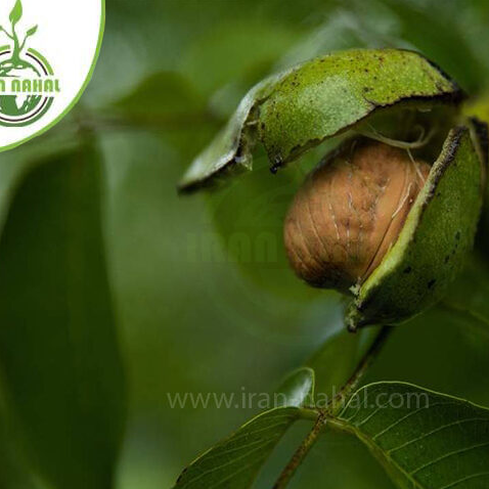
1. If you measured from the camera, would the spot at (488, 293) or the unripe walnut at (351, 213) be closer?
The unripe walnut at (351, 213) sits closer.
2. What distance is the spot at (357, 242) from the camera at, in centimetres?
I'd estimate 25.6 centimetres.
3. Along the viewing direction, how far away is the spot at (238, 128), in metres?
About 0.261 metres.
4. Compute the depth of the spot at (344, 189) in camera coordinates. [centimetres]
Somewhere near 26.2 centimetres.
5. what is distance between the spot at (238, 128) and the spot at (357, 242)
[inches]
Just about 1.3 inches.
